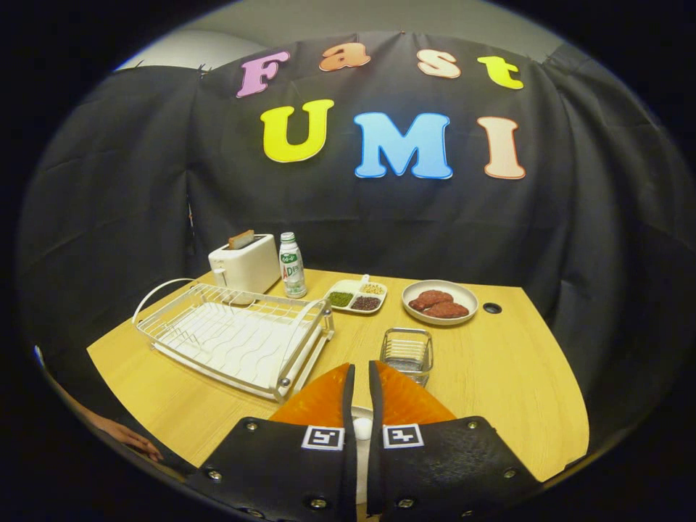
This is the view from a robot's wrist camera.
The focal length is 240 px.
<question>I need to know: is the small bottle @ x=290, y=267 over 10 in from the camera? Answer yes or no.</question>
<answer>Yes</answer>
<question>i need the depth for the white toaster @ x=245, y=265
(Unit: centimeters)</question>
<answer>57.9 cm or so.</answer>
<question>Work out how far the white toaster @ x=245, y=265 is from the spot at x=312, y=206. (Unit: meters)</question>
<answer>Roughly 0.391 m.</answer>
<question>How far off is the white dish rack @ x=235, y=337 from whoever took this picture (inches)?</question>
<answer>The camera is 18.3 in from the white dish rack @ x=235, y=337.</answer>
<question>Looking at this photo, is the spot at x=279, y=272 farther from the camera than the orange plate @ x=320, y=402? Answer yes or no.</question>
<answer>Yes</answer>
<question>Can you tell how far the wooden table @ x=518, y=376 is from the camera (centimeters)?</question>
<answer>29.9 cm, roughly.</answer>
